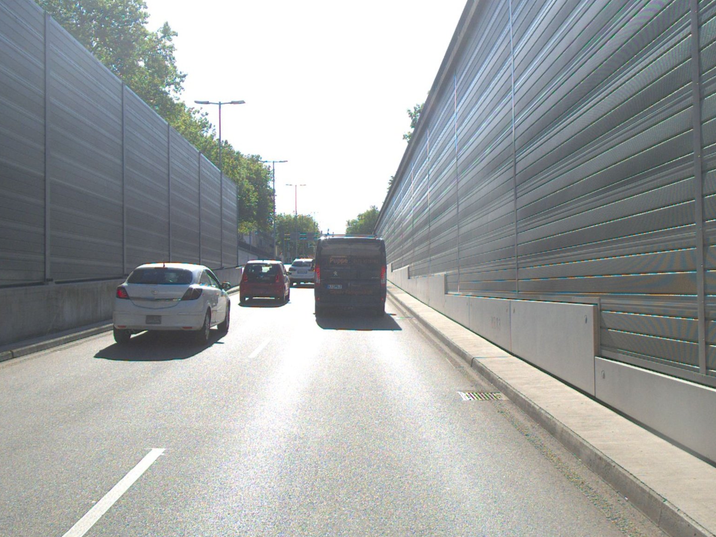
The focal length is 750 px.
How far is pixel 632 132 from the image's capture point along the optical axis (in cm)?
682

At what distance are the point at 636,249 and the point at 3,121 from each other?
1045cm

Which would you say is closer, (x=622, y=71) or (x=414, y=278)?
(x=622, y=71)

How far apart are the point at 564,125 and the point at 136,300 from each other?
7691mm

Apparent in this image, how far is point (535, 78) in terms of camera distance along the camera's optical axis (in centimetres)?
1028

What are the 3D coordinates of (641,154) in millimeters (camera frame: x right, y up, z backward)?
(2512, 960, -6624)

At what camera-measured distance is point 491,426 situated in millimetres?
7115

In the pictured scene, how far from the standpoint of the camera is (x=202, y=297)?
1323cm

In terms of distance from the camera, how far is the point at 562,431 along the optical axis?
6.80 meters

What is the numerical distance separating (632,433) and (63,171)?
12.5 metres

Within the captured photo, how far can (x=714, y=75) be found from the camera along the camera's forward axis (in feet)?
17.3

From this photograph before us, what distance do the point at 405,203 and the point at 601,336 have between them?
26.1 metres

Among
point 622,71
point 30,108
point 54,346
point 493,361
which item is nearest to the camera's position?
point 622,71

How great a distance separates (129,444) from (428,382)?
178 inches

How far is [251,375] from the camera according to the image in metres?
10.1

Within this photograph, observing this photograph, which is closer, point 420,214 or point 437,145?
point 437,145

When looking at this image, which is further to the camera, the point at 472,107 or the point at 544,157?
the point at 472,107

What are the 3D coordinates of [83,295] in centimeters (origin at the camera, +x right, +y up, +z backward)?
(-575, -54, -1568)

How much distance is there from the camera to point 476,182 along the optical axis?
15.2 m

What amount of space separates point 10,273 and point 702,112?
442 inches

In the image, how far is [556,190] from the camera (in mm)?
9303

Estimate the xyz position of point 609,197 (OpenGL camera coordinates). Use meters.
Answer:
(2.50, 0.67, -7.45)

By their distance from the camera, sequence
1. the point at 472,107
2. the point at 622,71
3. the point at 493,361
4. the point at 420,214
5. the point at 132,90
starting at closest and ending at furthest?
the point at 622,71, the point at 493,361, the point at 472,107, the point at 132,90, the point at 420,214
